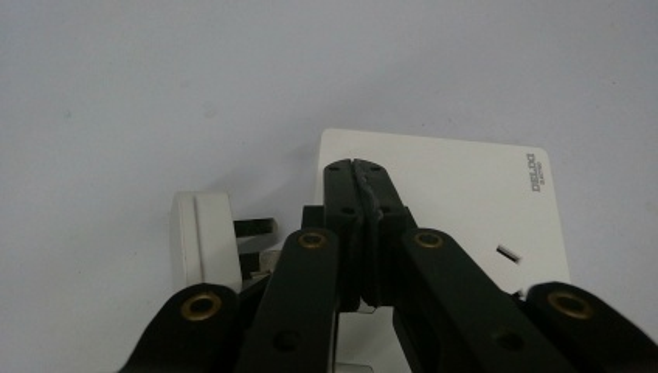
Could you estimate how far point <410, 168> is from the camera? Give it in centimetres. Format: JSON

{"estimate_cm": 11.8}

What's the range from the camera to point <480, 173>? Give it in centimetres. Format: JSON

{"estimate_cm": 11.8}

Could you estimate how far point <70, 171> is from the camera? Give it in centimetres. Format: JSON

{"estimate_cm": 14.1}

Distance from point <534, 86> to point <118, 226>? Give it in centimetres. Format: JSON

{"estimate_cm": 19.7}

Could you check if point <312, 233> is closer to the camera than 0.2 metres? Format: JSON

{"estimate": true}

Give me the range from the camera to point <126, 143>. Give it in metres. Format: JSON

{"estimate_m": 0.147}

